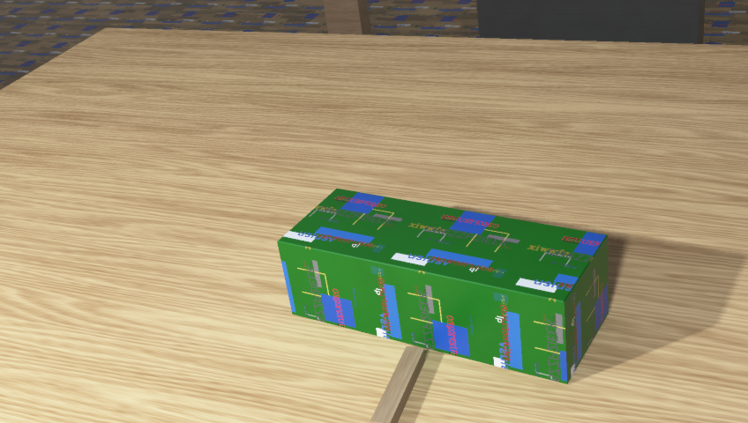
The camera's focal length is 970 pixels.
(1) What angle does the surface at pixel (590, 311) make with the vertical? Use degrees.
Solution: 0
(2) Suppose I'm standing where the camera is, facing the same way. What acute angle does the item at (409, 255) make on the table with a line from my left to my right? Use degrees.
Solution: 30
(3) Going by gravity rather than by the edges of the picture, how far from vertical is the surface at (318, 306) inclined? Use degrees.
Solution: 0
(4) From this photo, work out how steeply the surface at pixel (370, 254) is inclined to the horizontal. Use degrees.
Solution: 0
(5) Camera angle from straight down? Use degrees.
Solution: 60
